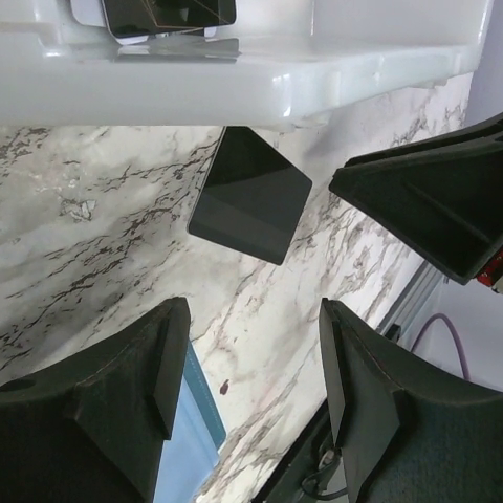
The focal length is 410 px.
The left/right displacement of the black card at (250, 204) relative to the tool tip is 0.4 cm to the left.
To line up with the translucent white plastic tray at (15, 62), the gripper must shift left.
The fingertips would come level with the black card at (250, 204) after a forward move of 7.0 cm.
